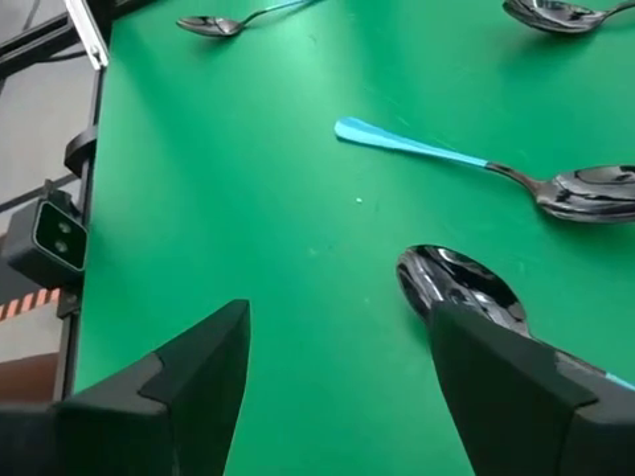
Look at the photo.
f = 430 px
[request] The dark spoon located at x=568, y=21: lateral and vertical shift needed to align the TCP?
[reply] 16.6 cm to the right, 9.3 cm up
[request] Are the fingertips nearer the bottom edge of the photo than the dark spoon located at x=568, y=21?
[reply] yes
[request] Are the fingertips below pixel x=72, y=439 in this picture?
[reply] no
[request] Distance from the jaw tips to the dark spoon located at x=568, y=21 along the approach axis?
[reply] 21.8 cm
